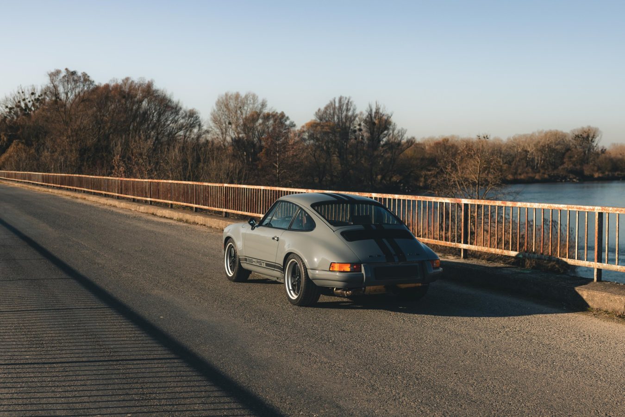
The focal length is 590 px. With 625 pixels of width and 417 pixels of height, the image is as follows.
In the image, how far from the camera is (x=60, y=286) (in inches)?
336

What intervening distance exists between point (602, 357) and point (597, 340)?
641mm

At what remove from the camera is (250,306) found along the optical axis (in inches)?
293

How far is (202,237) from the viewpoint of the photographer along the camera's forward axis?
15.3 metres

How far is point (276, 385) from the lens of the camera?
14.8 feet

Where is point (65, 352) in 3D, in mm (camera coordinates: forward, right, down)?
(5359, -2253, 1318)

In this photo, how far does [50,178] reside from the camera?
44969 mm

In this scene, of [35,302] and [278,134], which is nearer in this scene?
[35,302]

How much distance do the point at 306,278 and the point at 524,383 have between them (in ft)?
10.4

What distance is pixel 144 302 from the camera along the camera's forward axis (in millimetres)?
7496

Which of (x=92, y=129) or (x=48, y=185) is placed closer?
(x=48, y=185)

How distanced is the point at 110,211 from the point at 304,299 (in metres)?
18.9

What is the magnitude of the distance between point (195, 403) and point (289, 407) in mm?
662

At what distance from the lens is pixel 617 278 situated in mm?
23422

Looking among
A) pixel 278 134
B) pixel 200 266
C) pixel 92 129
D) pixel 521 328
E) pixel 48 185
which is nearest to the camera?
pixel 521 328

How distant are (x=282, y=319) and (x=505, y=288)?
12.3 ft

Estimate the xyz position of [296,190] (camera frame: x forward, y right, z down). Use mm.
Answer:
(15086, -399, -471)

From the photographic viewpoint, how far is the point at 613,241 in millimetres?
27516

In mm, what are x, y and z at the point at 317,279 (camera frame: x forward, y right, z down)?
(7062, 59, 856)

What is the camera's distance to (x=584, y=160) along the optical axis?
218 feet

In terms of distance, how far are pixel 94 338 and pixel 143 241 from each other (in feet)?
28.0

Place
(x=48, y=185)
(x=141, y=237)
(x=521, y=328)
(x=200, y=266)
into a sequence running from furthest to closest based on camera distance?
(x=48, y=185)
(x=141, y=237)
(x=200, y=266)
(x=521, y=328)

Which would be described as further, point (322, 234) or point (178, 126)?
point (178, 126)
